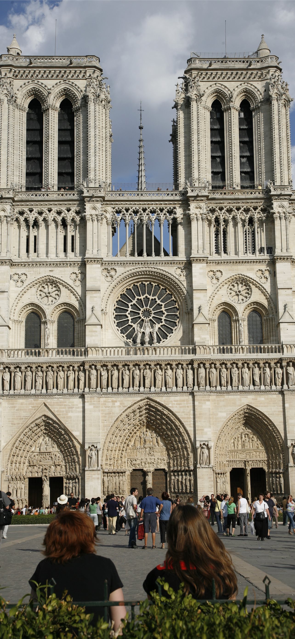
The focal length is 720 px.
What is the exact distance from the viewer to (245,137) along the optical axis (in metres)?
34.9

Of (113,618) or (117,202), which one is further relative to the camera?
(117,202)

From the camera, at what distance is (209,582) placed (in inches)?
168

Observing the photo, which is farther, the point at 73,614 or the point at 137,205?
the point at 137,205

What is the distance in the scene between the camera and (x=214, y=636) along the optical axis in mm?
3525

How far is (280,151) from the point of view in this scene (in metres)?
33.7

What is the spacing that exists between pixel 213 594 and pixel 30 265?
29.2m

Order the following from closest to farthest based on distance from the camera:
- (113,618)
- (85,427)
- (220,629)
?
(220,629) < (113,618) < (85,427)

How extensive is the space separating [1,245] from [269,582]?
96.8 ft

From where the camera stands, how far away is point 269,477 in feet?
99.3

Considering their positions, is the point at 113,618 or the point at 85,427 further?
the point at 85,427

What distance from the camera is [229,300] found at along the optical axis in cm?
3253

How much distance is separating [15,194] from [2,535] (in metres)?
19.9

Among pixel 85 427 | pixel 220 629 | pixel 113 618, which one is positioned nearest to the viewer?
pixel 220 629

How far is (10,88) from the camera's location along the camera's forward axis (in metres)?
33.8

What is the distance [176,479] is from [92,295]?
862 cm

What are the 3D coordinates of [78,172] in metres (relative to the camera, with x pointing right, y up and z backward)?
(-3.23, 6.86, -33.69)

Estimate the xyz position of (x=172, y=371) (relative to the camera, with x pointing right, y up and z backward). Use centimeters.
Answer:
(107, -217, -3044)

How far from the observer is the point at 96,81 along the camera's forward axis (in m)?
34.3

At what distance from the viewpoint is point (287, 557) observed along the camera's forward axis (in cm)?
1388

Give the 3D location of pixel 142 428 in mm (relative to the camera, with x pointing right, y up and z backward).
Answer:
(-210, -4640, -30688)

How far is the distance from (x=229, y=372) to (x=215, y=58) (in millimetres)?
15614

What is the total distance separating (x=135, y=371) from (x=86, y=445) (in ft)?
12.0
